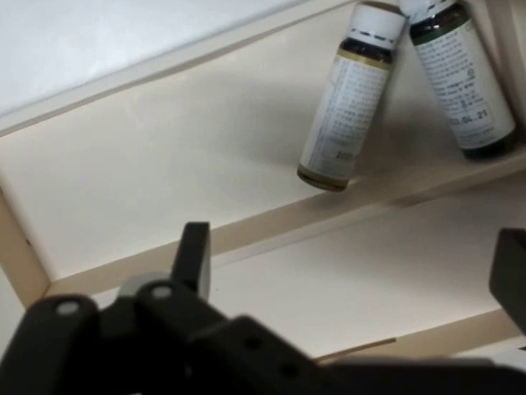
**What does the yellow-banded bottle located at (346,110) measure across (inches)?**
1.0 in

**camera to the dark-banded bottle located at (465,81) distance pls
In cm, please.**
21.2 cm

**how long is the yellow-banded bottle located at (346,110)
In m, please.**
0.081 m

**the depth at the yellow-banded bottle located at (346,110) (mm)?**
222 mm

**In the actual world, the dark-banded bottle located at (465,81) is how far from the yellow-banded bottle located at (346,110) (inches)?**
1.9 in

